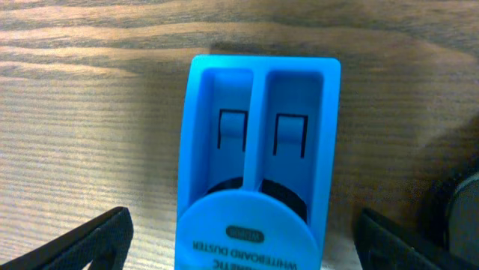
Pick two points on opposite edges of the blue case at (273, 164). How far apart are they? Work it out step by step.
Real size ≈ 5.1 cm
Endpoints: (180, 159), (331, 168)
Size in the image = sqrt((331 - 180)^2 + (168 - 159)^2) = 151 px
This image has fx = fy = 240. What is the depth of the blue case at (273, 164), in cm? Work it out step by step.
Distance = focal length * real size / size in the image = 240 * 5.1 / 151 = 8.1 cm
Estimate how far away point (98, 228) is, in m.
0.07
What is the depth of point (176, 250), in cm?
8.6
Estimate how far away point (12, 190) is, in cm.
13.6
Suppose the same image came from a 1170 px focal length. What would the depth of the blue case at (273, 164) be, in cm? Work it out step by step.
Distance = focal length * real size / size in the image = 1170 * 5.1 / 151 = 39.5 cm
